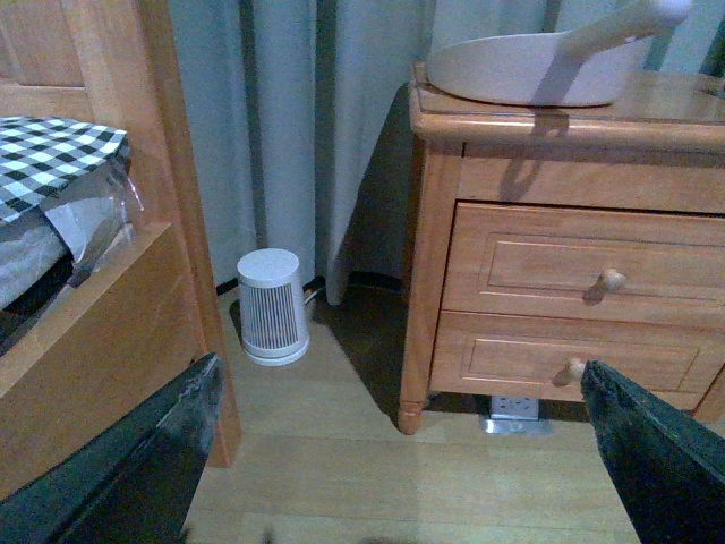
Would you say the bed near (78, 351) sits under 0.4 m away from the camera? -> yes
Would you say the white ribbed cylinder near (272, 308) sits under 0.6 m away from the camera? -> no
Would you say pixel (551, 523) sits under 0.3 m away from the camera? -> no
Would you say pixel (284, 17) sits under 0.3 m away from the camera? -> no
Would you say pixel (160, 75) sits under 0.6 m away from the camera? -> yes
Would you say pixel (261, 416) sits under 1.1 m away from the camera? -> yes
